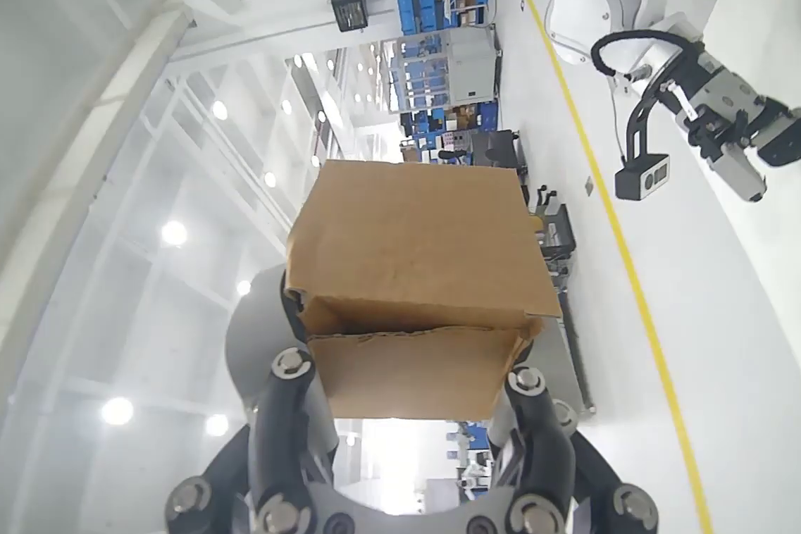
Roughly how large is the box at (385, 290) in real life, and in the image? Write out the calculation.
Actual span ~ 7.9 cm
Opposite edges: (286, 288), (555, 294)
Span in the image = sqrt((555 - 286)**2 + (294 - 288)**2) = 269 px
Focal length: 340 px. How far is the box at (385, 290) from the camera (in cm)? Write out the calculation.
Depth = focal length * actual span / span in the image = 340 * 7.9 / 269 = 10.0 cm
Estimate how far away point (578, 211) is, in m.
2.89
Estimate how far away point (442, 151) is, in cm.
505.2
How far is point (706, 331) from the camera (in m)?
1.46
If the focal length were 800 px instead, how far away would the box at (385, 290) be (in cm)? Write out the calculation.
Depth = focal length * actual span / span in the image = 800 * 7.9 / 269 = 23.5 cm
